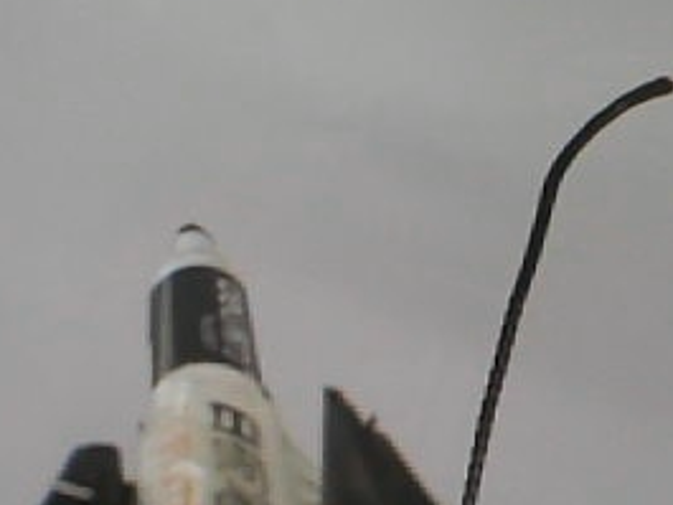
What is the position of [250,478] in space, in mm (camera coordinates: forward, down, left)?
(104, 19, 7)

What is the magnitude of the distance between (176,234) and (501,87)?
0.345 feet

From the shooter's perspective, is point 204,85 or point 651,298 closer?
point 651,298

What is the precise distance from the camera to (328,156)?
0.337m

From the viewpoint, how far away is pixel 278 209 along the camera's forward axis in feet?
1.137

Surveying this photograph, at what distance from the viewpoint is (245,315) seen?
0.151 metres

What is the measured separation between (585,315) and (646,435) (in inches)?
1.29

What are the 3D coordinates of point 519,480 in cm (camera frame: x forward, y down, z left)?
(33.9, 6.0, -4.7)

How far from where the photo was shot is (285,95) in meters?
0.337

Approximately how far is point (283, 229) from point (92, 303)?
0.233 ft

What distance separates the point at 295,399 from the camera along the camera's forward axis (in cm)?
36.0

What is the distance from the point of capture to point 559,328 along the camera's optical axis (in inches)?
12.78

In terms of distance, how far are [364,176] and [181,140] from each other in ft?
0.183

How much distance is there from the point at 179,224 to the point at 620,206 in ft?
0.407

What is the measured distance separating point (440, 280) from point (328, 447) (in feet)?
0.728

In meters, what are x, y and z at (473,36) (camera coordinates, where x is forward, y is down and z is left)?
(0.315, -0.054, -0.034)

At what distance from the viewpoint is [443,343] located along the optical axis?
13.30 inches

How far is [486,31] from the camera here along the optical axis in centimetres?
31.3

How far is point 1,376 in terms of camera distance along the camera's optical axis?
0.400m

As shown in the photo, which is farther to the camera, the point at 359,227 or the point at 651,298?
the point at 359,227
